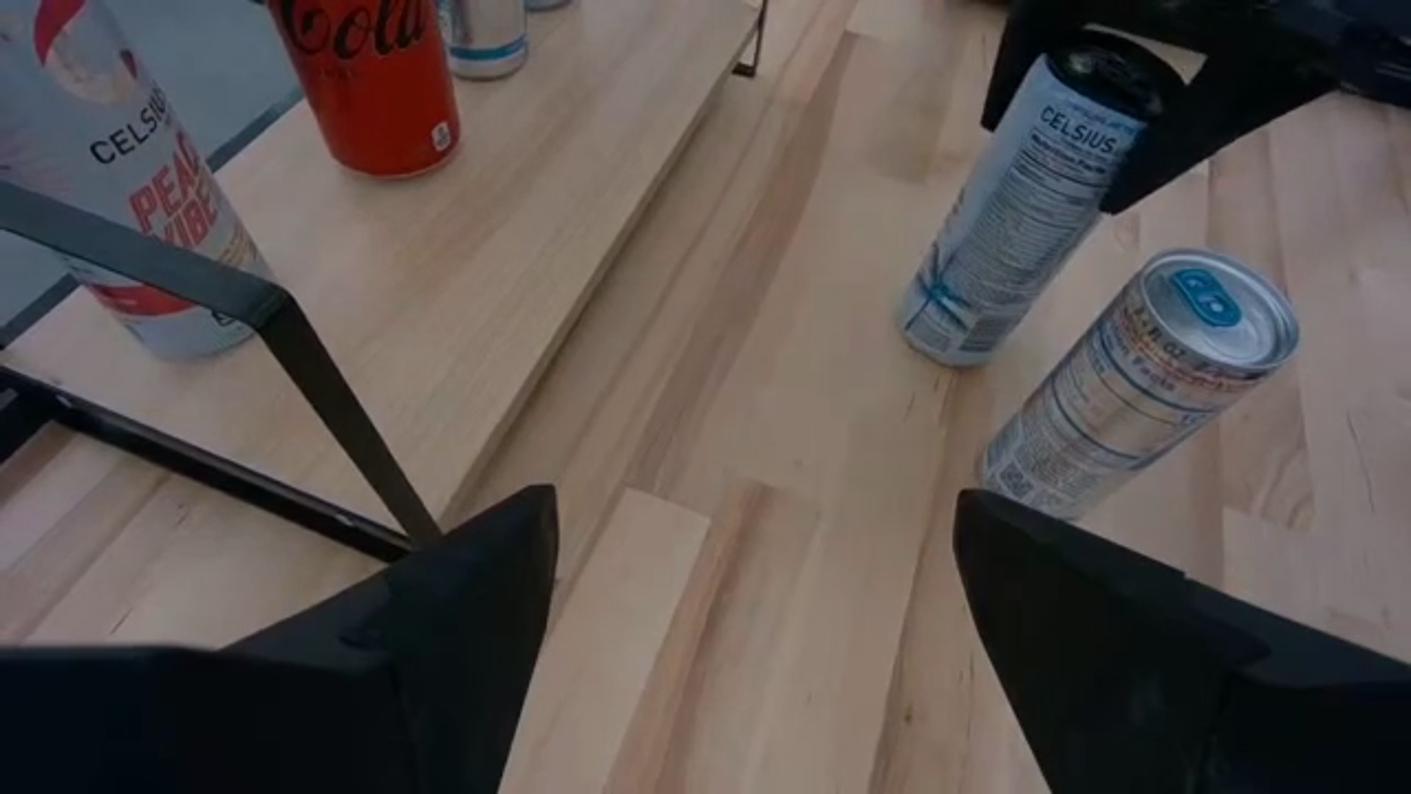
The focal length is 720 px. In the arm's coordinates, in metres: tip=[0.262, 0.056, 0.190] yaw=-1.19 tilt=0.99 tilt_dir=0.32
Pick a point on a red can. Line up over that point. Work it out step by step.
Red can: at (360, 43)
Going straight down, the gripper lands at: (692, 771)
Offset right in the picture ~ -0.151 m
Offset up in the picture ~ 0.246 m
Picture right, in the arm's axes = (cos(yaw), sin(yaw)) = (cos(-1.19), sin(-1.19)) = (0.372, -0.928)
Picture up, in the arm's axes = (-sin(yaw), cos(yaw)) = (0.928, 0.372)
Move = offset right * picture right + offset up * picture up = -0.151 * (0.372, -0.928) + 0.246 * (0.928, 0.372) = (0.172, 0.232) m
New position = tip + move = (0.262, 0.056) + (0.172, 0.232) = (0.434, 0.288) m
Distance to move = sqrt(0.172**2 + 0.232**2) = 0.289 m
Lined up already (within 0.02 m)? 0.289 >= 0.02, so no
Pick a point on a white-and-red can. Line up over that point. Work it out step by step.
White-and-red can: at (100, 153)
Going straight down, the gripper lands at: (692, 771)
Offset right in the picture ~ -0.193 m
Offset up in the picture ~ 0.140 m
Picture right, in the arm's axes = (cos(yaw), sin(yaw)) = (cos(-1.19), sin(-1.19)) = (0.372, -0.928)
Picture up, in the arm's axes = (-sin(yaw), cos(yaw)) = (0.928, 0.372)
Move = offset right * picture right + offset up * picture up = -0.193 * (0.372, -0.928) + 0.140 * (0.928, 0.372) = (0.058, 0.231) m
New position = tip + move = (0.262, 0.056) + (0.058, 0.231) = (0.320, 0.287) m
Distance to move = sqrt(0.058**2 + 0.231**2) = 0.238 m
Lined up already (within 0.02 m)? 0.238 >= 0.02, so no
